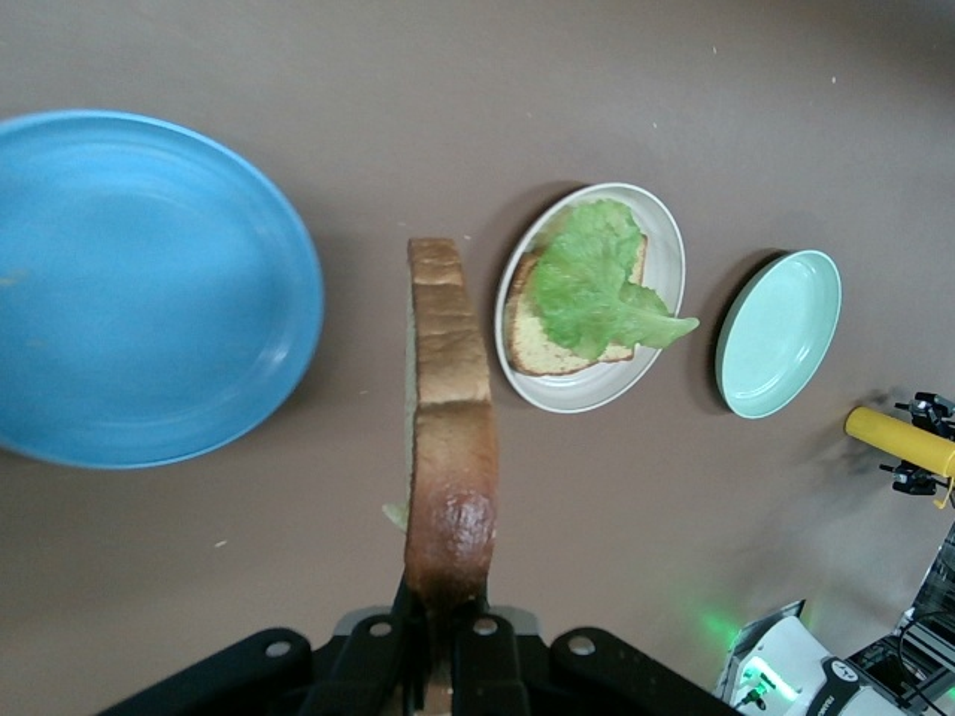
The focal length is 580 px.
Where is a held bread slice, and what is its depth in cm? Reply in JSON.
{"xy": [449, 434], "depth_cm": 12.4}
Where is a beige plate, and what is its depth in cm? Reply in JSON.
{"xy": [670, 257], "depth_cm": 54.2}
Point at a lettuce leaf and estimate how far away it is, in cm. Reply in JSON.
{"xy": [594, 284], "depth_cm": 45.8}
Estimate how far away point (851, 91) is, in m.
0.59
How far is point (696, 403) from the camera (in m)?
0.66
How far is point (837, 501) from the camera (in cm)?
95.9
